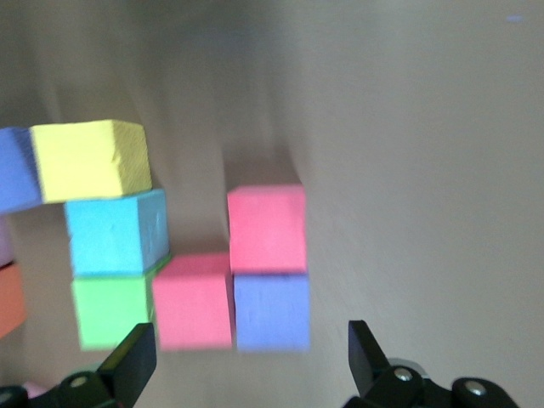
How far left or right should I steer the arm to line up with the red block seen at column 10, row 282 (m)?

About 0.245 meters to the left.

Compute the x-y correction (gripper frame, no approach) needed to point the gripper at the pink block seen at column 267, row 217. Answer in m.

Aligning the claw with the pink block seen at column 267, row 217 in the gripper's frame takes 0.007 meters to the right and 0.040 meters up.

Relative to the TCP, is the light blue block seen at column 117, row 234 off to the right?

no

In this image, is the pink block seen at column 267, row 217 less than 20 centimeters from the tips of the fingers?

yes

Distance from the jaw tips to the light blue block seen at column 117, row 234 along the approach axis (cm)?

9.7 centimeters in the pointing direction.

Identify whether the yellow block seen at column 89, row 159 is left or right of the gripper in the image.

Should be left.

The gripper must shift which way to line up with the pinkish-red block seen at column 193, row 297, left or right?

Confirmed: left.

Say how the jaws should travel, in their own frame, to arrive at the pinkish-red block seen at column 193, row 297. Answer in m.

It's 0.052 meters to the left, 0.025 meters down and 0.096 meters forward.

